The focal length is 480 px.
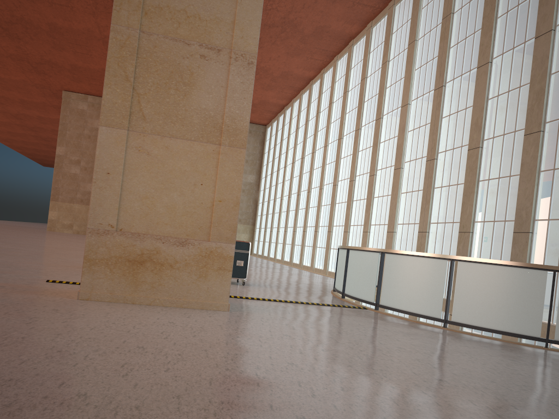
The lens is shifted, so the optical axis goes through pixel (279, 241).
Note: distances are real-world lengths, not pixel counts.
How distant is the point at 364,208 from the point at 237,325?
23.0m

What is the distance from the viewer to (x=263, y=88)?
49.7 meters

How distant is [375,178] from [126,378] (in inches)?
1026

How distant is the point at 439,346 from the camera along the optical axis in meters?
9.07

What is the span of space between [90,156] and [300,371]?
60.4 meters

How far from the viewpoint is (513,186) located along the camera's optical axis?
699 inches

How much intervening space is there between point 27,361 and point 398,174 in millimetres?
23652

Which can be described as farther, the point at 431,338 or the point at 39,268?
the point at 39,268

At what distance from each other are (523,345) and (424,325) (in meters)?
2.21

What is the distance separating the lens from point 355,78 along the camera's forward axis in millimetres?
34943

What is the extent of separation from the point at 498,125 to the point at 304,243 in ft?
80.4

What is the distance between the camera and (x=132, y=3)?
387 inches

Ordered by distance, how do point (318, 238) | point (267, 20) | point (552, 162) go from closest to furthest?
1. point (552, 162)
2. point (267, 20)
3. point (318, 238)

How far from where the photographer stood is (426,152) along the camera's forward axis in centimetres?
2409

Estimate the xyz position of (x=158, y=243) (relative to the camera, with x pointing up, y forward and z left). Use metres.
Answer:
(-0.04, 10.03, 2.51)

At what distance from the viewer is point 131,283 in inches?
391

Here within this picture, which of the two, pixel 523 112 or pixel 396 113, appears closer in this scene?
pixel 523 112

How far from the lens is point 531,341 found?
16.1 metres

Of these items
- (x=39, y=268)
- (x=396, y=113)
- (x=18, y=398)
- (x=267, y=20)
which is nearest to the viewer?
(x=18, y=398)

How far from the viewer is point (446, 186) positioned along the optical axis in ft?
72.0

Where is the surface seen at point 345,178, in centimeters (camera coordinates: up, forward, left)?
(451, 3458, -471)

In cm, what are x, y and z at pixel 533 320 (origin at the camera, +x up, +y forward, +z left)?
(-171, 1041, -547)
